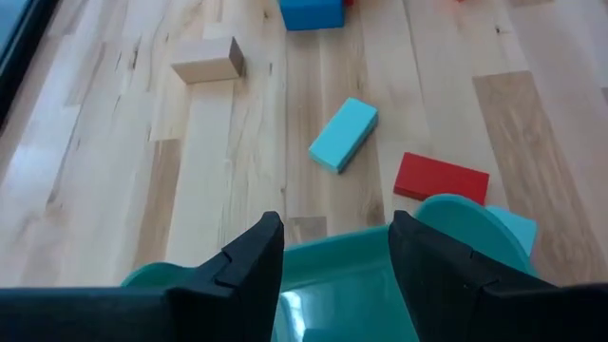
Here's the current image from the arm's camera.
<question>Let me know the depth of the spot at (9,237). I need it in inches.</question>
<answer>The depth is 11.0 in.</answer>
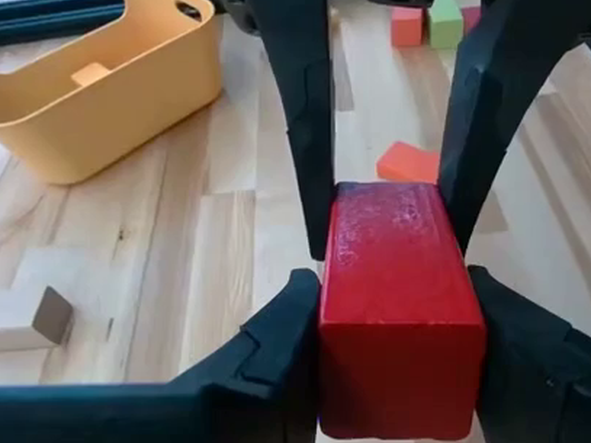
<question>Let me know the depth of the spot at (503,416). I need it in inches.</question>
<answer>The depth is 3.0 in.</answer>
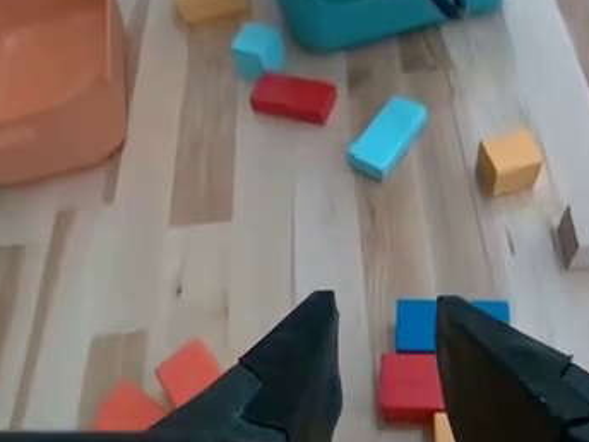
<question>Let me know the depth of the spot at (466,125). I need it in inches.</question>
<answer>The depth is 15.3 in.</answer>
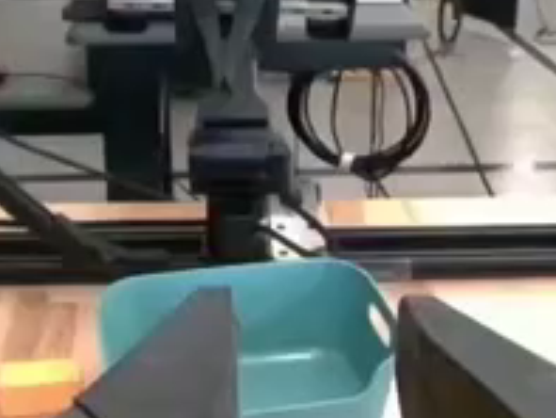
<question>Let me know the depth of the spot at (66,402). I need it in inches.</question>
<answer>The depth is 26.1 in.</answer>
